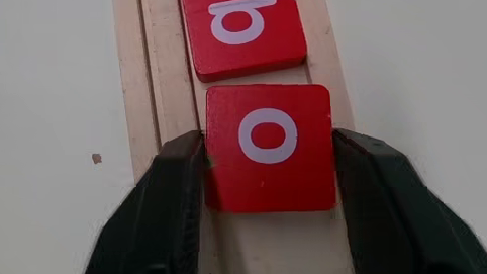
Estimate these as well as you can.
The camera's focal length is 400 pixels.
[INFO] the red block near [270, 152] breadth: 0.029 metres
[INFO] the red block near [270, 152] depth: 0.092 metres
